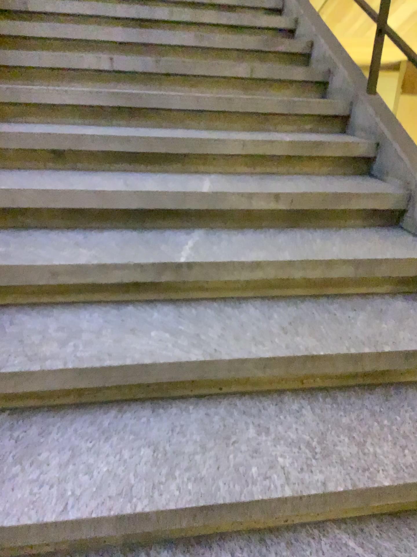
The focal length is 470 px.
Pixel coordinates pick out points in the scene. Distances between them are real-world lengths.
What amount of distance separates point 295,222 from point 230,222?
0.27m

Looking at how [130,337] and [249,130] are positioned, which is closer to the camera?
[130,337]

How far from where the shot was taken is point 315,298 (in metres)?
1.61

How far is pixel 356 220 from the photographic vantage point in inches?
74.8

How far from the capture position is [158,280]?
5.00 feet

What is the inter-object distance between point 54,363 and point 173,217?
80cm

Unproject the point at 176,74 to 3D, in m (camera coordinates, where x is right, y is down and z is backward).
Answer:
(-0.17, -1.08, -2.55)

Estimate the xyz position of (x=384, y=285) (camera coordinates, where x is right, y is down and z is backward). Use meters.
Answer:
(0.64, 0.05, -1.69)

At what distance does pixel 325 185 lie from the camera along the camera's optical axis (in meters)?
1.97

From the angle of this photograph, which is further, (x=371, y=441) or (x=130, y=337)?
(x=130, y=337)

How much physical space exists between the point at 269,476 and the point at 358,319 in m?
0.61

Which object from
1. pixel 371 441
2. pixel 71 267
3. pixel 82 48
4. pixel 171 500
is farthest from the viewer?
pixel 82 48

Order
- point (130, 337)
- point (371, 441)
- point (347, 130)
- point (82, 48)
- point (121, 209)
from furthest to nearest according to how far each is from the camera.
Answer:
point (82, 48) → point (347, 130) → point (121, 209) → point (130, 337) → point (371, 441)

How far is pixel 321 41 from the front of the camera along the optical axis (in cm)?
269

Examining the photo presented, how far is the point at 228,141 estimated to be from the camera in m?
2.00

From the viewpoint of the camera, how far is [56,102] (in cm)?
214

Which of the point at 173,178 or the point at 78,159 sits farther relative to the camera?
the point at 78,159

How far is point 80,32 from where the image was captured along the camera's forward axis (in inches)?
103

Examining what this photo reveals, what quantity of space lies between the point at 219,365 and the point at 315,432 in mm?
300

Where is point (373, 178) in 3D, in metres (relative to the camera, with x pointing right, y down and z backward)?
(0.74, -0.42, -2.08)

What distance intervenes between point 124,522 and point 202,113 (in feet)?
6.33

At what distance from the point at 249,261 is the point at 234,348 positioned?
13.4 inches

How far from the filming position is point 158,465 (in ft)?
3.54
